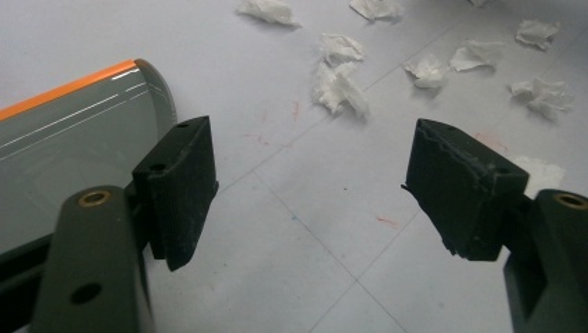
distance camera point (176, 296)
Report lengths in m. 0.157
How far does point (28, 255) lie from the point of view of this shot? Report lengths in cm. 6.4
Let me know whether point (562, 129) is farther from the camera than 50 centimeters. No.
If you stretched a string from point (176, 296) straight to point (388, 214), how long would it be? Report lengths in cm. 13.1
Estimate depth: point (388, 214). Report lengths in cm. 19.0
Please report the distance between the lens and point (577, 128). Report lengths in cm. 24.0
